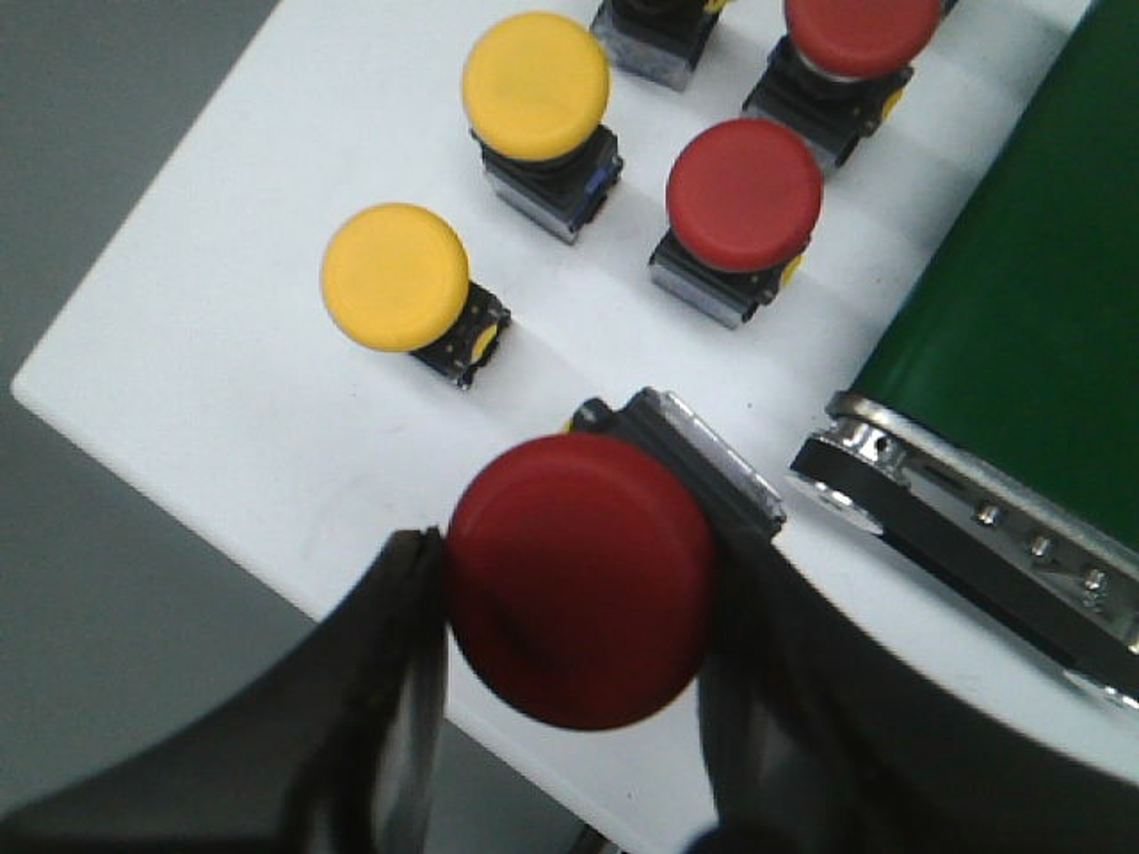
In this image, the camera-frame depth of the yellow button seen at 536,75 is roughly 225 mm.
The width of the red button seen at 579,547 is 35 mm.
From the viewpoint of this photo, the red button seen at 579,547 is 113 mm away.
